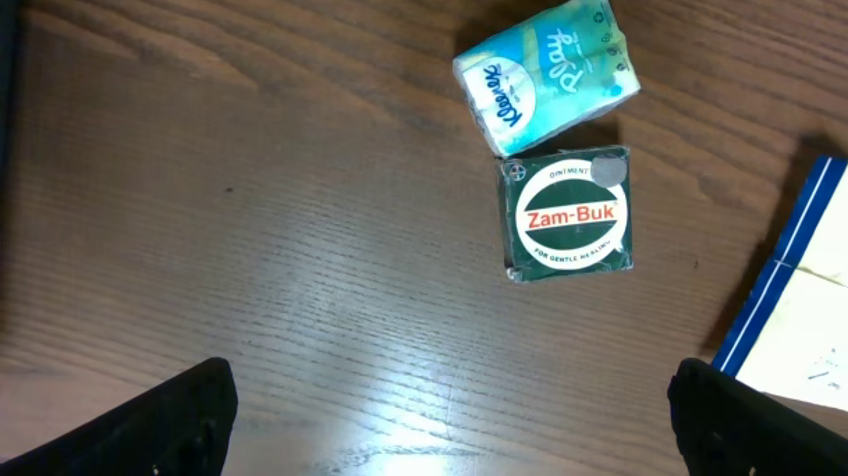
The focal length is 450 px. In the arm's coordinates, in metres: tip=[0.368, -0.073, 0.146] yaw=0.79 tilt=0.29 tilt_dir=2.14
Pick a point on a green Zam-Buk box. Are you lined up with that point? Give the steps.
Green Zam-Buk box: at (571, 215)
Spot straight below the gripper: (429, 239)
Gap right in the image: about 0.069 m
Gap up in the image: about 0.017 m
Image right, in the arm's axes = (cos(yaw), sin(yaw)) = (cos(0.79), sin(0.79)) = (0.704, 0.710)
Image up, in the arm's axes = (-sin(yaw), cos(yaw)) = (-0.710, 0.704)
Move = gap right * image right + gap up * image up = 0.069 * (0.704, 0.710) + 0.017 * (-0.710, 0.704) = (0.037, 0.061) m
Target = tip + move = (0.368, -0.073) + (0.037, 0.061) = (0.405, -0.012) m
Distance to move = sqrt(0.037^2 + 0.061^2) = 0.071 m
Lined up (within 0.02 m)? 0.071 >= 0.02, so no
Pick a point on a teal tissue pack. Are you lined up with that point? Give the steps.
Teal tissue pack: at (549, 70)
Spot straight below the gripper: (429, 239)
Gap right in the image: about 0.051 m
Gap up in the image: about 0.085 m
Image right, in the arm's axes = (cos(yaw), sin(yaw)) = (cos(0.79), sin(0.79)) = (0.704, 0.710)
Image up, in the arm's axes = (-sin(yaw), cos(yaw)) = (-0.710, 0.704)
Move = gap right * image right + gap up * image up = 0.051 * (0.704, 0.710) + 0.085 * (-0.710, 0.704) = (-0.024, 0.096) m
Target = tip + move = (0.368, -0.073) + (-0.024, 0.096) = (0.344, 0.023) m
Distance to move = sqrt((-0.024)^2 + 0.096^2) = 0.099 m
Lined up (within 0.02 m)? 0.099 >= 0.02, so no
